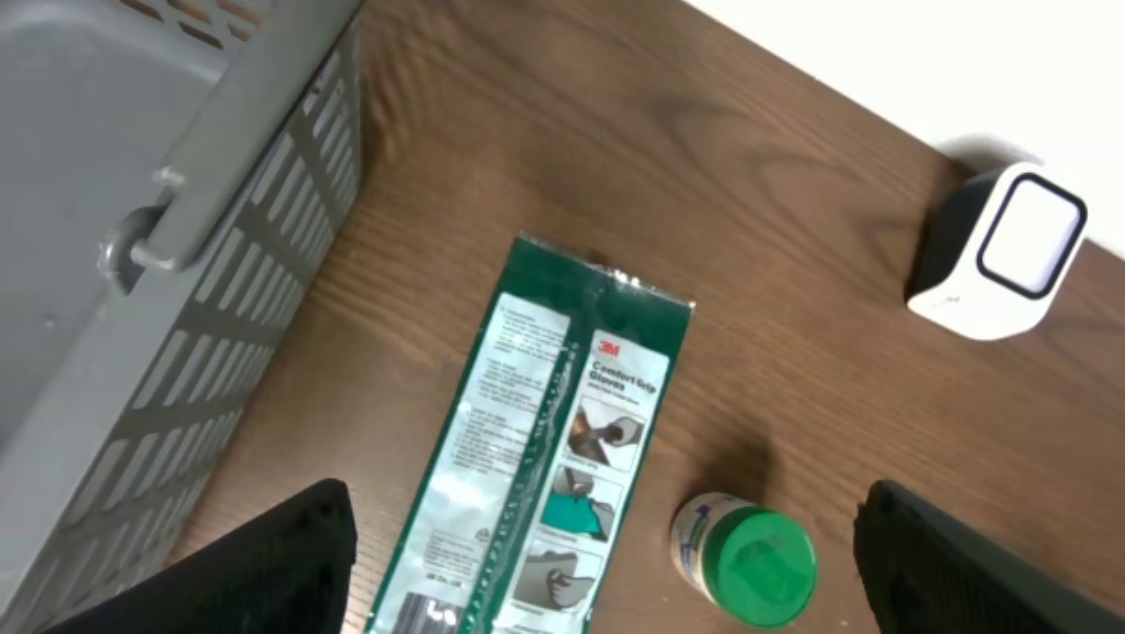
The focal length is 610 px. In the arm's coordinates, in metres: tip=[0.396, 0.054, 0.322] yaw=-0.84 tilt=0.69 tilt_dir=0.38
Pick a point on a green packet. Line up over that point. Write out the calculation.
Green packet: at (497, 567)
Spot straight below the gripper: (468, 437)
Gap right in the picture ≈ 0.021 m
Gap up in the picture ≈ -0.081 m
Picture right, in the arm's axes = (cos(yaw), sin(yaw)) = (cos(-0.84), sin(-0.84)) = (0.667, -0.745)
Picture up, in the arm's axes = (-sin(yaw), cos(yaw)) = (0.745, 0.667)
Move = gap right × picture right + gap up × picture up = 0.021 × (0.667, -0.745) + (-0.081) × (0.745, 0.667) = (-0.046, -0.070) m
New position = tip + move = (0.396, 0.054) + (-0.046, -0.070) = (0.350, -0.016) m
Distance to move = √((-0.046)² + (-0.070)²) = 0.084 m
Lined up before moving (within 0.02 m)? 0.084 ≥ 0.02, so no
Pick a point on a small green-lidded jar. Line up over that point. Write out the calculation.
Small green-lidded jar: at (743, 556)
Spot straight below the gripper: (468, 437)
Gap right in the picture ≈ 0.157 m
Gap up in the picture ≈ -0.067 m
Picture right, in the arm's axes = (cos(yaw), sin(yaw)) = (cos(-0.84), sin(-0.84)) = (0.667, -0.745)
Picture up, in the arm's axes = (-sin(yaw), cos(yaw)) = (0.745, 0.667)
Move = gap right × picture right + gap up × picture up = 0.157 × (0.667, -0.745) + (-0.067) × (0.745, 0.667) = (0.055, -0.162) m
New position = tip + move = (0.396, 0.054) + (0.055, -0.162) = (0.451, -0.108) m
Distance to move = √(0.055² + (-0.162)²) = 0.171 m
Lined up before moving (within 0.02 m)? 0.171 ≥ 0.02, so no
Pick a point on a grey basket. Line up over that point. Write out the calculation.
Grey basket: at (180, 59)
Spot straight below the gripper: (468, 437)
Gap right in the picture ≈ -0.187 m
Gap up in the picture ≈ 0.229 m
Picture right, in the arm's axes = (cos(yaw), sin(yaw)) = (cos(-0.84), sin(-0.84)) = (0.667, -0.745)
Picture up, in the arm's axes = (-sin(yaw), cos(yaw)) = (0.745, 0.667)
Move = gap right × picture right + gap up × picture up = -0.187 × (0.667, -0.745) + 0.229 × (0.745, 0.667) = (0.046, 0.292) m
New position = tip + move = (0.396, 0.054) + (0.046, 0.292) = (0.442, 0.346) m
Distance to move = √(0.046² + 0.292²) = 0.296 m
Lined up before moving (within 0.02 m)? 0.296 ≥ 0.02, so no
